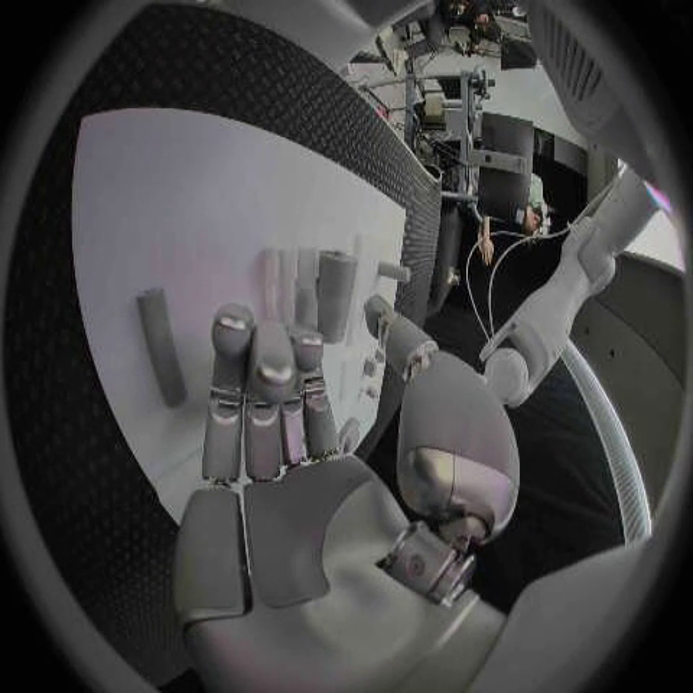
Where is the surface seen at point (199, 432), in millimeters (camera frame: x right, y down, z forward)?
(-101, 50, 112)

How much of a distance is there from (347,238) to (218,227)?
0.131m

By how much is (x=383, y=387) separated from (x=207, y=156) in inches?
17.66

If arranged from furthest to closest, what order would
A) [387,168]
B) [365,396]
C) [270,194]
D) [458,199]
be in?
1. [458,199]
2. [365,396]
3. [387,168]
4. [270,194]

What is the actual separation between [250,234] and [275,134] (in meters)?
0.061

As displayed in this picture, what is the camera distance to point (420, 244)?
1.398ft

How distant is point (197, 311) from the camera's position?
0.095 metres

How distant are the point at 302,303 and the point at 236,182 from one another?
0.092 meters

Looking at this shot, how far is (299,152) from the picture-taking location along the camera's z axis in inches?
4.68

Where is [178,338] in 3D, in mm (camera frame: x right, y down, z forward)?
(-94, -3, 89)

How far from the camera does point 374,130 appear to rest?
18.0 centimetres

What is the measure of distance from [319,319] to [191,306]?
0.107 metres

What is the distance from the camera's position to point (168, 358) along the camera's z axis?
7.7 cm

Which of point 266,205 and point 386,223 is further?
point 386,223

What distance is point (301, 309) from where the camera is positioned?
16.2 cm

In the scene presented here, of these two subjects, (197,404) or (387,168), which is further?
(387,168)

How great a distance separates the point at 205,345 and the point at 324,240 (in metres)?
0.121

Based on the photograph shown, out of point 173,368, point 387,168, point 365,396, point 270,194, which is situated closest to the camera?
point 173,368

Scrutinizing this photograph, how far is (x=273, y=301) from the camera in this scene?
13.6 centimetres

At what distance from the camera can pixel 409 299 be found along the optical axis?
0.440 metres

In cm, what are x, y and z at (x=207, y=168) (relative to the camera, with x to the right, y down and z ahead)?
(-7.5, -7.9, 7.6)

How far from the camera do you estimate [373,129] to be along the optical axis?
17.8 centimetres
